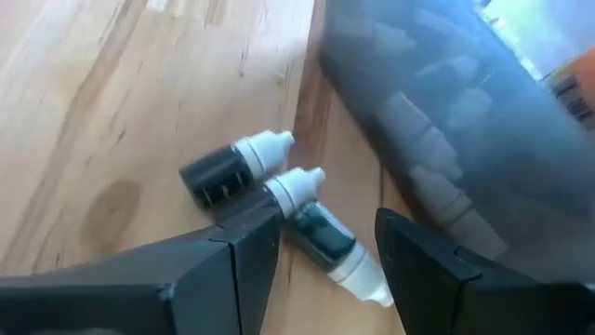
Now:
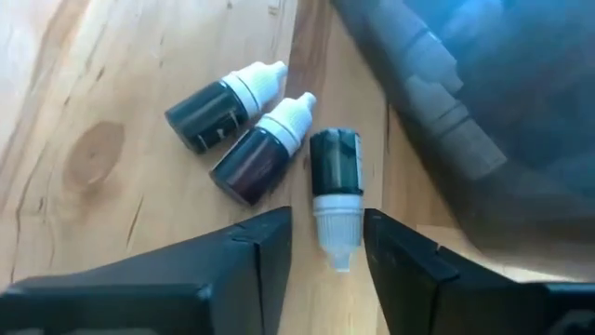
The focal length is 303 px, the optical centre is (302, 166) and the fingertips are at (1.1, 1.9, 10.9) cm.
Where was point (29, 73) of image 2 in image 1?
[56, 134]
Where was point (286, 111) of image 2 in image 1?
[291, 178]
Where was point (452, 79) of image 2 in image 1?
[453, 169]
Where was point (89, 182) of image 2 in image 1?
[105, 236]
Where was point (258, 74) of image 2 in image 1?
[266, 141]
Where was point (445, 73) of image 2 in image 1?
[447, 164]
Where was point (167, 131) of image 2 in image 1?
[180, 190]
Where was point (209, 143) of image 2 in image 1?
[214, 199]
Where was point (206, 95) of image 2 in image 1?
[217, 157]
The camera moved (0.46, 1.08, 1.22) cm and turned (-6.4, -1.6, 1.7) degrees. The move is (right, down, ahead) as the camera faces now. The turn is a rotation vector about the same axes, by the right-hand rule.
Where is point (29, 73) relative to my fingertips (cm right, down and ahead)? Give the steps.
Same point in image 1: (56, 134)
Lens distortion: small
Corrected for the turn = (56, 134) rotated by (6.4, 1.6, -1.7) degrees = (64, 108)
Shift in x = 64 - 29 = 35 px
Pixels from centre = 64 - 302 = -238 px
Depth = (focal length * move right - pixels from centre * move ahead) / shift = (303 * 0.46 - (-238) * 1.22) / 35 = (139.38 - (-290.36)) / 35 = 429.74 / 35 = 12.3 cm
Right of the camera: about -11.3 cm
Down from the camera: about -3.8 cm
Offset = (right, down, depth) - fingertips = (-11.3, -3.8, 12.3) - (1.1, 1.9, 10.9) = (-12.4, -5.7, 1.4) cm
Between the fingers? no
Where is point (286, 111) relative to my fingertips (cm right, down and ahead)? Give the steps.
Same point in image 1: (291, 178)
Lens distortion: small
Corrected for the turn = (291, 178) rotated by (6.4, 1.6, -1.7) degrees = (299, 144)
Shift in y = 144 - 111 = 33 px
Pixels from centre = 144 - 166 = -22 px
Depth = (focal length * move down - pixels from centre * move ahead) / shift = (303 * 1.08 - (-22) * 1.22) / 33 = (327.24 - (-26.84)) / 33 = 354.08 / 33 = 10.7 cm
Right of the camera = (x - centre x) * depth / focal length = (286 - 302) * 10.7 / 303 = -0.6 cm
Down from the camera = (y - centre y) * depth / focal length = (111 - 166) * 10.7 / 303 = -1.9 cm
Offset = (right, down, depth) - fingertips = (-0.6, -1.9, 10.7) - (1.1, 1.9, 10.9) = (-1.7, -3.8, -0.2) cm
Between the fingers? no
